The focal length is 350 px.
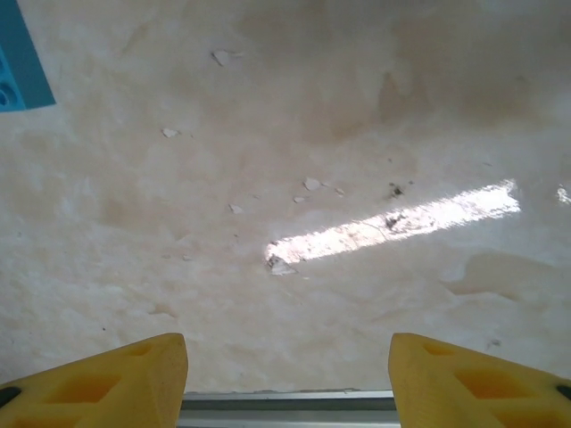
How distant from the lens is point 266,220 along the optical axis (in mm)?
194

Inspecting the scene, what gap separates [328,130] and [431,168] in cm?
4.9

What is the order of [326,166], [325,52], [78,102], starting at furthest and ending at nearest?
1. [78,102]
2. [326,166]
3. [325,52]

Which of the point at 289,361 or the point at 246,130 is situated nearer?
the point at 246,130

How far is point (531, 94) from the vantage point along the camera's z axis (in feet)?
0.430

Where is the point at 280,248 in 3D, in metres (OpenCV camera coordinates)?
(-0.003, 0.017, 0.200)

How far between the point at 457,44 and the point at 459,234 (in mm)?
82

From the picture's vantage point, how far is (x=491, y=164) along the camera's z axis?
14.6cm

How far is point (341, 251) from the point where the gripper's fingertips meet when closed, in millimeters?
101

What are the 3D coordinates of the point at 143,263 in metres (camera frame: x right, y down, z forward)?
(-0.099, 0.032, 0.243)

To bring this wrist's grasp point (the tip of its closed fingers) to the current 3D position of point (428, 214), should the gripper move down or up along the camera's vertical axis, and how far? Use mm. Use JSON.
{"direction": "up", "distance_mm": 37}

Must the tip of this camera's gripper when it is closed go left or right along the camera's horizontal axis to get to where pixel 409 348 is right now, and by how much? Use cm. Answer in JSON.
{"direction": "right", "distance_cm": 2.8}

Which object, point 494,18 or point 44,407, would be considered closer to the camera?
point 44,407

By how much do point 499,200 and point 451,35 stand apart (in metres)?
0.071

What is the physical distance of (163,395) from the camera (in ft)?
0.255

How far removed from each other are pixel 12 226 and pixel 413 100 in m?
0.301

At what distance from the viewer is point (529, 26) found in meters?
0.123

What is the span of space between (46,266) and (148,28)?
0.707 feet

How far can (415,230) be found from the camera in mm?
170

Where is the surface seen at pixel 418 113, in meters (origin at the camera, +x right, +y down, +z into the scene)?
(0.056, -0.044, 0.147)

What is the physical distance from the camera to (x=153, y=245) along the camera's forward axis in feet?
0.761

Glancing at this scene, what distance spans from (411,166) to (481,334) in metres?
0.101

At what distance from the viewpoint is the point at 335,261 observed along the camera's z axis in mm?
192

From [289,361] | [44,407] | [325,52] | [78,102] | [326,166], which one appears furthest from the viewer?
[289,361]

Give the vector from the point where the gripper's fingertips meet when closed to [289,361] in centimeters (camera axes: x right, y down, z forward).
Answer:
(0.2, 6.3, 14.7)

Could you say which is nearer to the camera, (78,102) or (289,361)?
(78,102)

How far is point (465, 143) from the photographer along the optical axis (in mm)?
146
